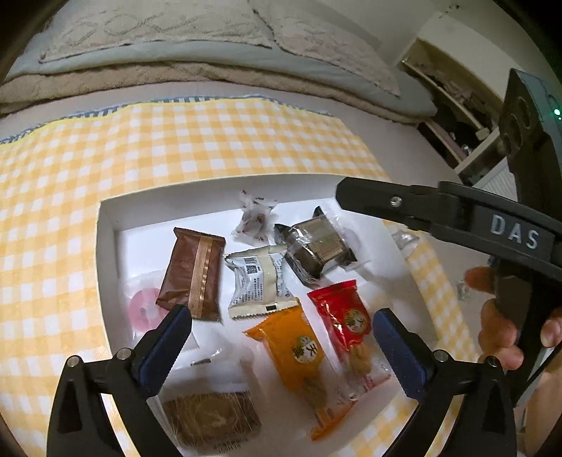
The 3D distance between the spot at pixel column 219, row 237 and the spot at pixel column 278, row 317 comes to 9 cm.
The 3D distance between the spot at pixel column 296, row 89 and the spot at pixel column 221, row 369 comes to 67 cm.
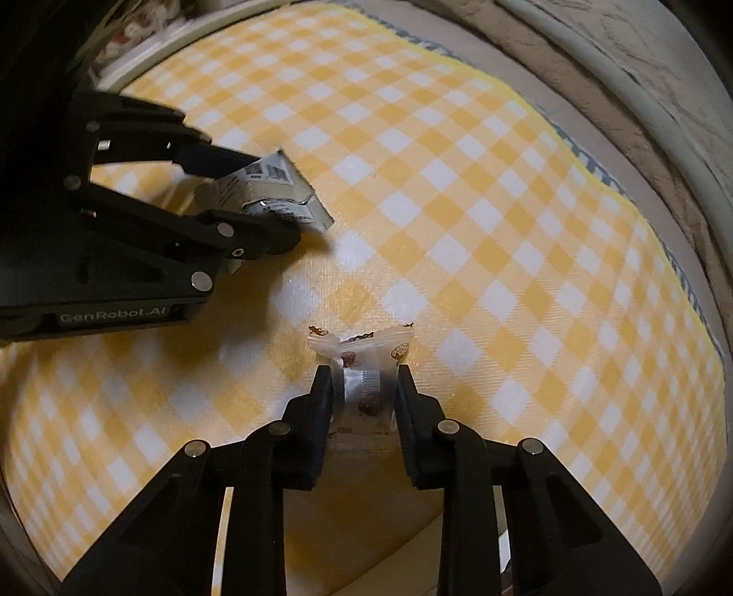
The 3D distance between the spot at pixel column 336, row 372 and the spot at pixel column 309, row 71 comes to 22 cm.
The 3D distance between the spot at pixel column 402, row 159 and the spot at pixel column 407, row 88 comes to 8 cm.
